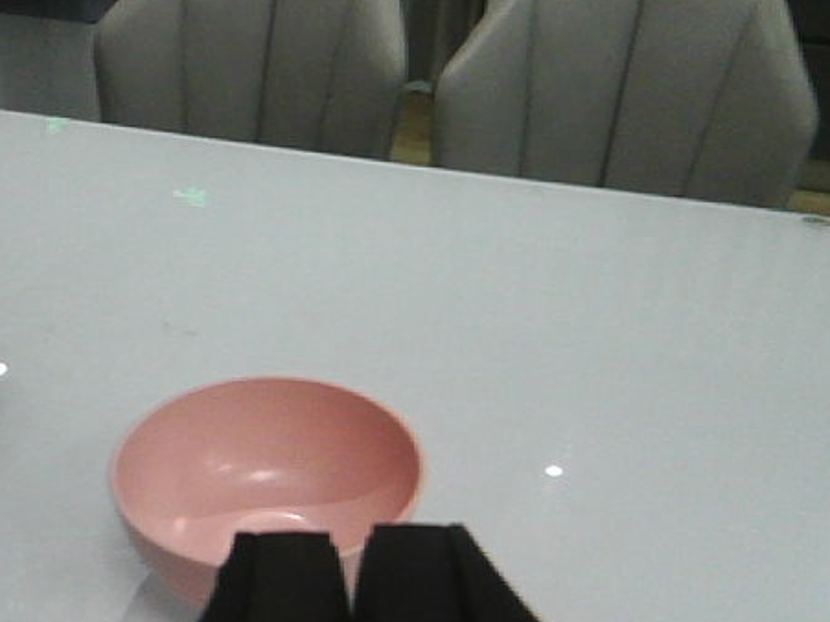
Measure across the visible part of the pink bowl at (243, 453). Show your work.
Actual size ≈ 13.0 cm
Edges: (119, 502), (420, 465)
Size in pixels = √((420 - 119)² + (502 - 465)²) = 303 px
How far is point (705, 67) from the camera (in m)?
1.13
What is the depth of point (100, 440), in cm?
49.2
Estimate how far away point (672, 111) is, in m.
1.16
